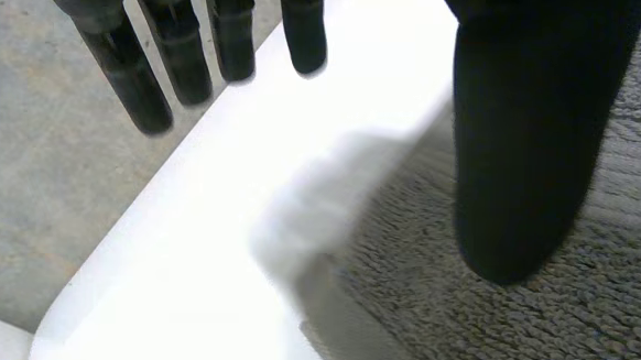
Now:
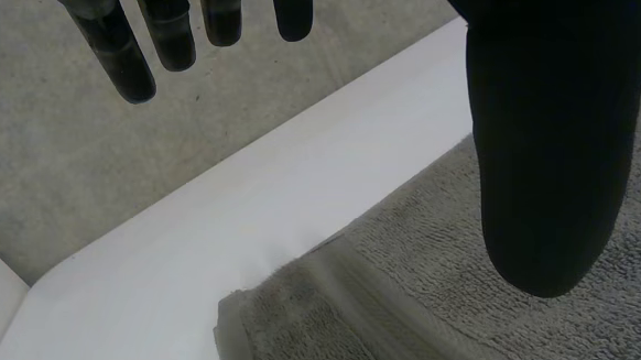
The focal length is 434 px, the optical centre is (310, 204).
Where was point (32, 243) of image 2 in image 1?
[16, 284]
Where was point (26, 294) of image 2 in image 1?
[31, 346]
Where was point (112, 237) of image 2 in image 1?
[107, 245]
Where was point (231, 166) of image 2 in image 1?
[218, 114]
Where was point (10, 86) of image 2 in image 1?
out of view
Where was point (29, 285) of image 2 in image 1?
[31, 333]
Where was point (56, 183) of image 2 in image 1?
[15, 203]
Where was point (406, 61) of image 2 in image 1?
out of view
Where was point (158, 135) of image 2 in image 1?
[116, 107]
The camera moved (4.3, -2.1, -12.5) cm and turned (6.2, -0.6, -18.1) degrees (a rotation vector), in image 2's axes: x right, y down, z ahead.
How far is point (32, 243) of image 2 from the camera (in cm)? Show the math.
In image 1: (16, 284)
Lens distortion: small
Without the rotation = (16, 284) rotated by (-6.2, 0.6, 18.1) degrees = (1, 236)
Disparity in x = 1 − 32 = -31 px
Pixels from centre = 1 − 310 = -309 px
Depth = (focal length × move right − pixels from centre × move ahead) / disparity = (434 × 4.3 − (-309) × (-12.5)) / (-31) = (1866.2 − 3862.5) / (-31) = -1996.3 / (-31) = 64.4 cm
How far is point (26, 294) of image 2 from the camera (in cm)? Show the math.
In image 1: (31, 346)
Lens distortion: small
Without the rotation = (31, 346) rotated by (-6.2, 0.6, 18.1) degrees = (-9, 301)
Disparity in x = -9 − 26 = -35 px
Pixels from centre = -9 − 310 = -319 px
Depth = (focal length × move right − pixels from centre × move ahead) / disparity = (434 × 4.3 − (-319) × (-12.5)) / (-35) = (1866.2 − 3987.5) / (-35) = -2121.3 / (-35) = 60.6 cm
